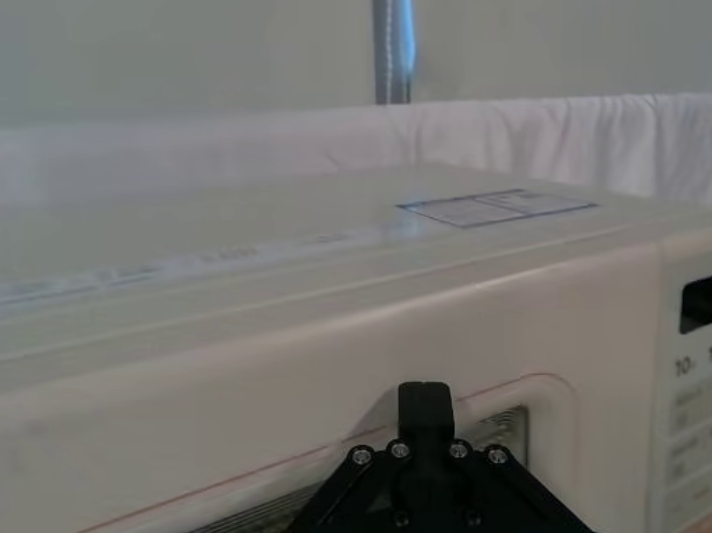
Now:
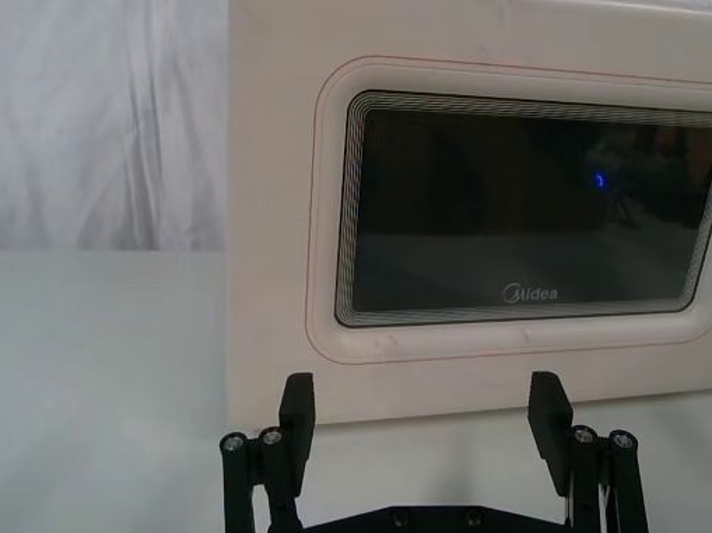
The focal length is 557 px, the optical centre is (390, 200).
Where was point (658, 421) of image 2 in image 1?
out of view
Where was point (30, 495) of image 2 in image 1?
out of view
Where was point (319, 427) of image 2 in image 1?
out of view
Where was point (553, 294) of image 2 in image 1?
out of view
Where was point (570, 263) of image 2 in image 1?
out of view
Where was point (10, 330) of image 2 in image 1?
out of view
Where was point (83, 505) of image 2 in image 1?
out of view
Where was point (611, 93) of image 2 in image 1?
[306, 476]
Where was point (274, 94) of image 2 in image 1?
out of view
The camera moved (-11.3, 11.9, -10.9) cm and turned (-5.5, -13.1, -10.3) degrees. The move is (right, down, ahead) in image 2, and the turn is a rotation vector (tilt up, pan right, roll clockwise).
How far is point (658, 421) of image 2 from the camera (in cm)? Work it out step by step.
Match in image 1: out of view, so can't triangulate
Estimated depth ≈ 35.3 cm
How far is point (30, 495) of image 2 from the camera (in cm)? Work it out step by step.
Match in image 1: out of view, so can't triangulate
Estimated depth ≈ 27.2 cm
